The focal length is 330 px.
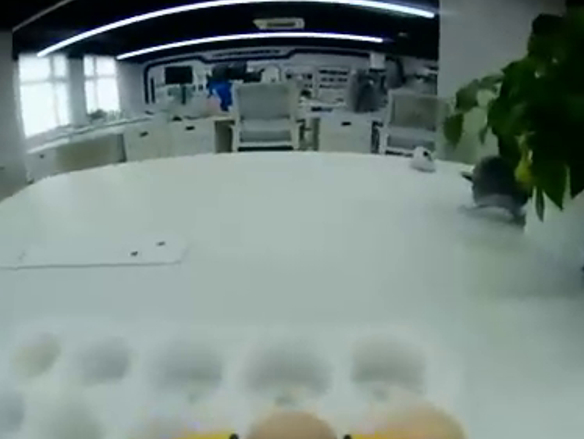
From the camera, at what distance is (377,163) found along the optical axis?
0.754m

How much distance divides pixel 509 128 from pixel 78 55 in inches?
272.23

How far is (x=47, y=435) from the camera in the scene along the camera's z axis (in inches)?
4.04

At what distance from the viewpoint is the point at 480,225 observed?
0.419 m

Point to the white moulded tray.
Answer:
[100,397]

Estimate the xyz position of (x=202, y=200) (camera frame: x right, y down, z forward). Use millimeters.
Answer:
(-138, -32, 496)

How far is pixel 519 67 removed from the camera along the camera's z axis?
0.312 m

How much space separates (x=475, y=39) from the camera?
2434 mm

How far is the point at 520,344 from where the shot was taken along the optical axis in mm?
197

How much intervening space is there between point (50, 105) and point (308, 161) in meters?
5.787

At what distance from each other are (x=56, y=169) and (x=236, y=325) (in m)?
3.128

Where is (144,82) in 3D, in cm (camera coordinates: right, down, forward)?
(-306.6, -307.3, 608.9)

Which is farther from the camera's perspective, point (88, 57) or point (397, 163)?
point (88, 57)

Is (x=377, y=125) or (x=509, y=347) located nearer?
(x=509, y=347)

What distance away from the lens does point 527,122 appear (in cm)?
26.1

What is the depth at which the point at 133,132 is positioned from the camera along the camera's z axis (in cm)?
235.6

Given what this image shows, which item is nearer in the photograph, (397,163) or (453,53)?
(397,163)

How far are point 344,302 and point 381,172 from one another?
0.476m
